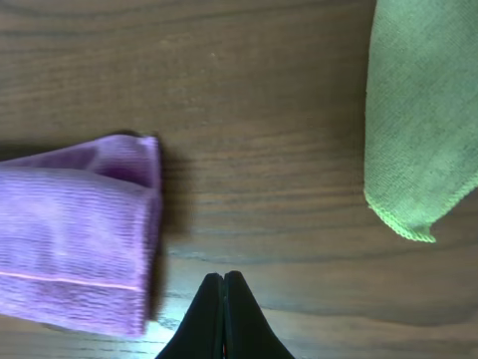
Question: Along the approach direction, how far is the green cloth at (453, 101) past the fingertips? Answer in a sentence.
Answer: The forward offset of the green cloth at (453, 101) from the gripper's fingertips along the gripper's pointing direction is 8.5 cm.

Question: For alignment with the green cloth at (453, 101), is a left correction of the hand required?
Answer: No.

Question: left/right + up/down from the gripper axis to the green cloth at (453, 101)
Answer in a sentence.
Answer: The in-plane displacement from the gripper axis to the green cloth at (453, 101) amounts to 11.3 cm to the right and 4.1 cm up.

